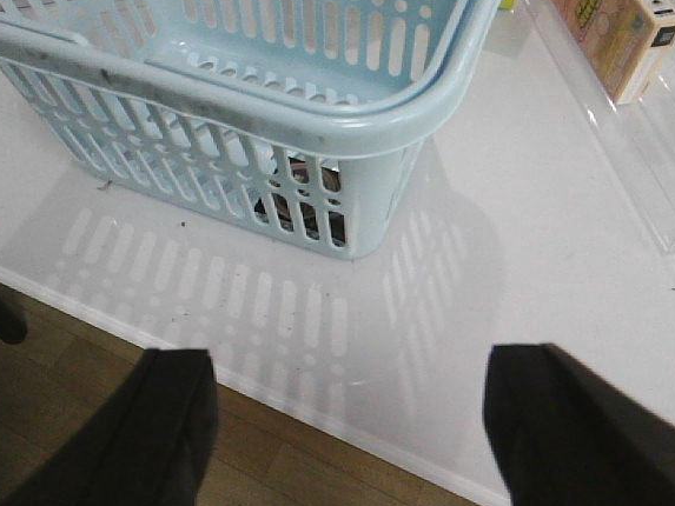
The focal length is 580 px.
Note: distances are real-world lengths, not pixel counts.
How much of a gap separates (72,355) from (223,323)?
962mm

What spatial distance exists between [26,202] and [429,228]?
315mm

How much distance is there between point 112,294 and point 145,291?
0.02 meters

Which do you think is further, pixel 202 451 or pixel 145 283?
pixel 145 283

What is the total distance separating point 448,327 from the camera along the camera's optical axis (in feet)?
1.31

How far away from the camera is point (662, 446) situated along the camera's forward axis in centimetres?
7.6

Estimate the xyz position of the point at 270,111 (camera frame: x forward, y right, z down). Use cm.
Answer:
(25.3, -2.9, -6.2)

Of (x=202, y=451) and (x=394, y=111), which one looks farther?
(x=394, y=111)

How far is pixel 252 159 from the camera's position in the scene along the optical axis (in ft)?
1.08

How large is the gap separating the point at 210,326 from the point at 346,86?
238 mm

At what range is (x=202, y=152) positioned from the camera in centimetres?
34.7

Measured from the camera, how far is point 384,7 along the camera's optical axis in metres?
0.43

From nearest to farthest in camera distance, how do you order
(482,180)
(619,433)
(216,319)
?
(619,433) → (216,319) → (482,180)

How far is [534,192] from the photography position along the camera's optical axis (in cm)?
45.3

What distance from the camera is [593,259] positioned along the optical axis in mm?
423

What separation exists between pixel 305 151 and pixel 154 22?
31.8 cm

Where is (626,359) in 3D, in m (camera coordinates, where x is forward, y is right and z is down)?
(0.386, 0.189, 0.070)

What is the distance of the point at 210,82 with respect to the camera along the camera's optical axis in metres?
0.26

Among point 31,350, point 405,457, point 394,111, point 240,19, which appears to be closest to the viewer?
point 394,111

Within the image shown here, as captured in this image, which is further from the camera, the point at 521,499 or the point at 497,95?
the point at 497,95

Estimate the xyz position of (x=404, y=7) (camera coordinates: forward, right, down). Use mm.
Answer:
(429, 50, -184)

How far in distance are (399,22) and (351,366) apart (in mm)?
298

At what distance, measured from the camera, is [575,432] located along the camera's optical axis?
0.285 ft
